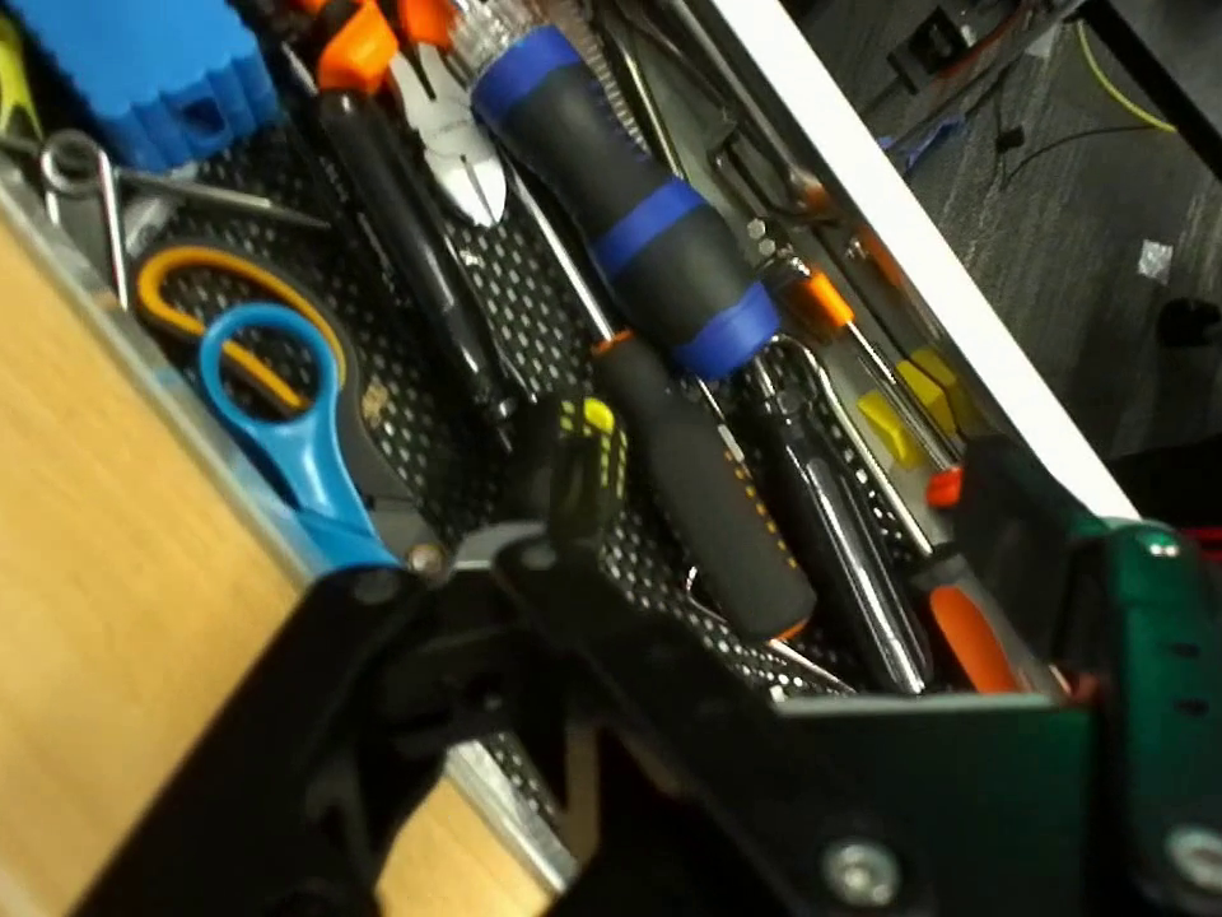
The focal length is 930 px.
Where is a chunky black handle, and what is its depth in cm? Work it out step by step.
Pixel: (634, 205)
Edge pixels: (497, 55), (750, 359)
Apparent span = √((750 - 497)² + (359 - 55)²) = 396 px
Physical span ≈ 14.2 cm
Distance from the camera = focal length · physical span / apparent span = 930 · 14.2 / 396 = 33.3 cm
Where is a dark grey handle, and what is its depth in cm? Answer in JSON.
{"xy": [716, 503], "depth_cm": 36.4}
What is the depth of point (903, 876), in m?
0.067
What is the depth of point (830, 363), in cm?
37.7
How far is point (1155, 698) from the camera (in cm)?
8.5
